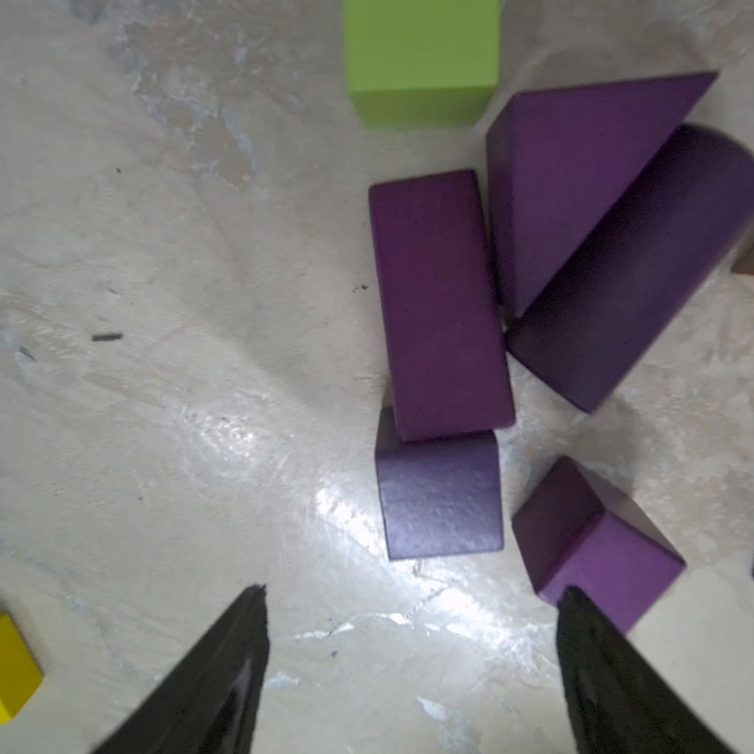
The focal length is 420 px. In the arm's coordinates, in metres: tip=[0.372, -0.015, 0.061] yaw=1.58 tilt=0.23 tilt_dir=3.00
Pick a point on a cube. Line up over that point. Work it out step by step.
Cube: at (587, 548)
Where the gripper would land: (412, 561)
Gap right in the picture ≈ 0.045 m
Gap up in the picture ≈ 0.003 m
Picture right, in the arm's axes = (cos(yaw), sin(yaw)) = (cos(1.58), sin(1.58)) = (-0.009, 1.000)
Picture up, in the arm's axes = (-sin(yaw), cos(yaw)) = (-1.000, -0.009)
Move = gap right × picture right + gap up × picture up = 0.045 × (-0.009, 1.000) + 0.003 × (-1.000, -0.009) = (-0.003, 0.045) m
Goal = tip + move = (0.372, -0.015) + (-0.003, 0.045) = (0.369, 0.030) m
Length of the move = √((-0.003)² + 0.045²) = 0.045 m
Lined up to begin with (within 0.02 m)? 0.045 ≥ 0.02, so no
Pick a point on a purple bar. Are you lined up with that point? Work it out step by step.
Purple bar: at (440, 477)
Where the gripper would land: (412, 561)
Gap right in the picture ≈ 0.006 m
Gap up in the picture ≈ 0.023 m
Picture right, in the arm's axes = (cos(yaw), sin(yaw)) = (cos(1.58), sin(1.58)) = (-0.009, 1.000)
Picture up, in the arm's axes = (-sin(yaw), cos(yaw)) = (-1.000, -0.009)
Move = gap right × picture right + gap up × picture up = 0.006 × (-0.009, 1.000) + 0.023 × (-1.000, -0.009) = (-0.023, 0.006) m
Goal = tip + move = (0.372, -0.015) + (-0.023, 0.006) = (0.349, -0.009) m
Length of the move = √((-0.023)² + 0.006²) = 0.024 m
Lined up (within 0.02 m)? 0.024 ≥ 0.02, so no
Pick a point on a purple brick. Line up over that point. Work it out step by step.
Purple brick: at (453, 396)
Where the gripper would land: (412, 561)
Gap right in the picture ≈ 0.010 m
Gap up in the picture ≈ 0.040 m
Picture right, in the arm's axes = (cos(yaw), sin(yaw)) = (cos(1.58), sin(1.58)) = (-0.009, 1.000)
Picture up, in the arm's axes = (-sin(yaw), cos(yaw)) = (-1.000, -0.009)
Move = gap right × picture right + gap up × picture up = 0.010 × (-0.009, 1.000) + 0.040 × (-1.000, -0.009) = (-0.040, 0.010) m
Goal = tip + move = (0.372, -0.015) + (-0.040, 0.010) = (0.332, -0.005) m
Length of the move = √((-0.040)² + 0.010²) = 0.041 m
Lined up to begin with (within 0.02 m)? 0.041 ≥ 0.02, so no
